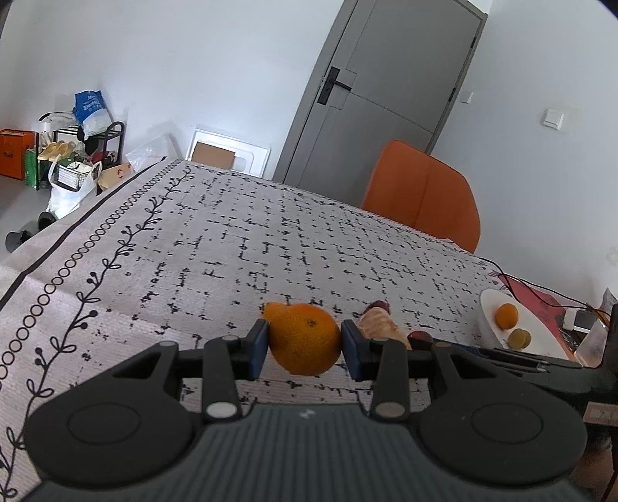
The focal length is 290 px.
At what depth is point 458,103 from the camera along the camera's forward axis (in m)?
1.434

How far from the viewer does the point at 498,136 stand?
1.107m

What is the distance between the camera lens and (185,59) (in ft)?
4.044

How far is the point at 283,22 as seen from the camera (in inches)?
46.63

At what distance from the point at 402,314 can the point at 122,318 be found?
259 mm

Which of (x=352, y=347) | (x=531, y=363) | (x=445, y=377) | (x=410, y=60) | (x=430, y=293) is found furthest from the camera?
(x=410, y=60)

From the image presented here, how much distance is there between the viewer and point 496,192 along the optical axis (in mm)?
1101

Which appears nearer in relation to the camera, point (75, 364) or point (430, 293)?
point (75, 364)

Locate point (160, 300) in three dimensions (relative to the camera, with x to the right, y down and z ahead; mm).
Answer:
(-106, 30, 187)

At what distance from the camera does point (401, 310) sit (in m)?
0.294

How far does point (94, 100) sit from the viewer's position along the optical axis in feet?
3.738

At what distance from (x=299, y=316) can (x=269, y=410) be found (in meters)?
0.072

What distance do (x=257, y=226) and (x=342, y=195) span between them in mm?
1538

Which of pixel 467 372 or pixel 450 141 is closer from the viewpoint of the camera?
pixel 467 372

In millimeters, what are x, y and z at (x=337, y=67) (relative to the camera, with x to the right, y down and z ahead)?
(174, -1071, 1353)

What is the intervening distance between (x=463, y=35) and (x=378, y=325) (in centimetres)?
203.6

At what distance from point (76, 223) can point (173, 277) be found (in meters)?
0.128

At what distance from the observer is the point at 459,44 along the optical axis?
4.134 feet

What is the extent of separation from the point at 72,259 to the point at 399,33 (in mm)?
1849

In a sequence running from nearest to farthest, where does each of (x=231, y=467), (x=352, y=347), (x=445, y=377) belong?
(x=231, y=467) → (x=445, y=377) → (x=352, y=347)

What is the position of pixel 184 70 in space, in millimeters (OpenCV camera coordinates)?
(-694, -1068, 1269)

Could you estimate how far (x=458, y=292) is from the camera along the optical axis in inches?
15.44

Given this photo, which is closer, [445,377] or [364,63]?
[445,377]
